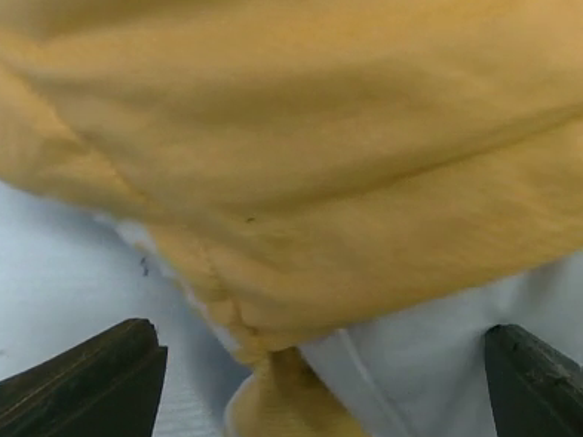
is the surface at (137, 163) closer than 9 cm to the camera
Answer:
nope
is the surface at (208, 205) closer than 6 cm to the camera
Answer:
nope
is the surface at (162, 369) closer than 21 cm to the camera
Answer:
yep
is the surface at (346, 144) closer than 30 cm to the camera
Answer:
yep
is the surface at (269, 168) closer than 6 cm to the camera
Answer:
nope
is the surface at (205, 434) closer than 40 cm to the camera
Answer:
yep
